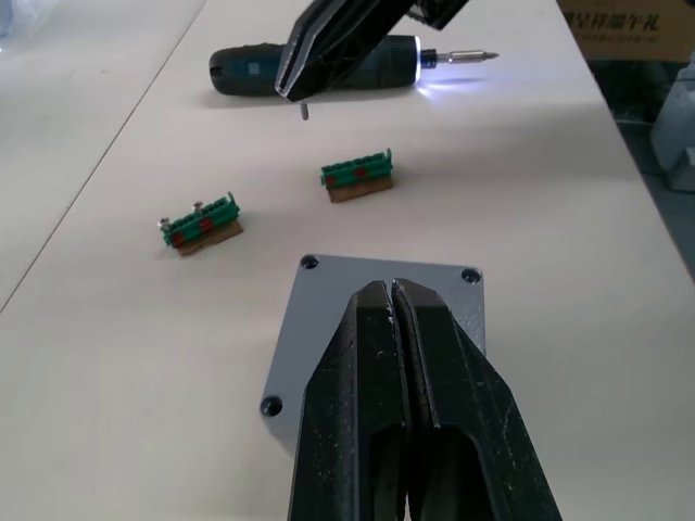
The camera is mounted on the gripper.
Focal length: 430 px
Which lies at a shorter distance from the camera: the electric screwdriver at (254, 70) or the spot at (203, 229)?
The spot at (203, 229).
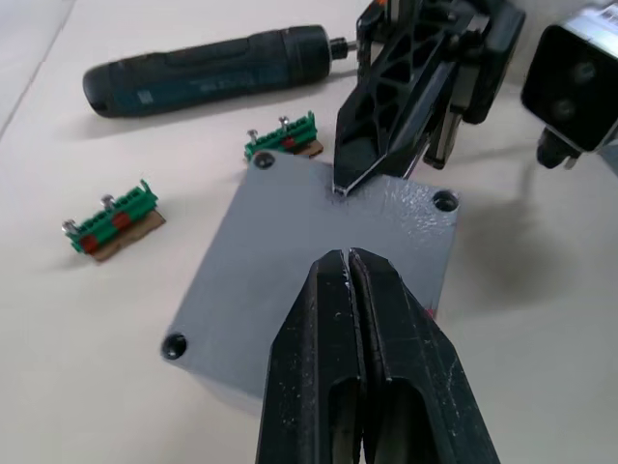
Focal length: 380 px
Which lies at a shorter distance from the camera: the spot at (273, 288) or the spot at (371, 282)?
The spot at (371, 282).
